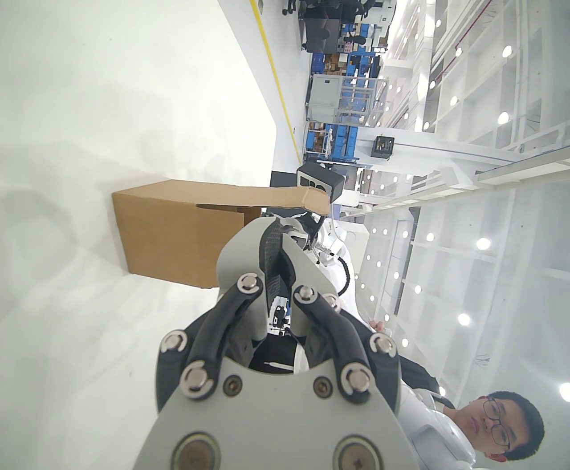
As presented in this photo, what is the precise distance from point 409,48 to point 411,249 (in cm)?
581.5

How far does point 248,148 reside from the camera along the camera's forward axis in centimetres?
46.0

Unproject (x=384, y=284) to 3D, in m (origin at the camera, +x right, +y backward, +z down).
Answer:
(3.436, -6.774, 1.496)

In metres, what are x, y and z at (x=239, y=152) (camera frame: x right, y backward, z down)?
(-0.077, -0.419, -0.169)

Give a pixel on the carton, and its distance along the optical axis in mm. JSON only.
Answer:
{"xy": [168, 231], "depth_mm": 177}

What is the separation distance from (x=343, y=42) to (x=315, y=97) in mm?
1549

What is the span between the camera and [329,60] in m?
5.247

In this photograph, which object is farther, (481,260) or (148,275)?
(481,260)

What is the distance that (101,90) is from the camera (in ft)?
0.490

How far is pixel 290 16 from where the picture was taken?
285.0 cm

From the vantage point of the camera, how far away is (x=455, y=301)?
4966mm

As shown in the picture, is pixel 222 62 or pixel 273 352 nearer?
pixel 222 62

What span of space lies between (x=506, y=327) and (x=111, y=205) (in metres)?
5.917

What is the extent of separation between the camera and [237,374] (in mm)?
61

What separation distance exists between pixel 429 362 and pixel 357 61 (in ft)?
26.509

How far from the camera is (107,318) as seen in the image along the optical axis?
0.609ft

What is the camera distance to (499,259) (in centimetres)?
409.1

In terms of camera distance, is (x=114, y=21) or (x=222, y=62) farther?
(x=222, y=62)
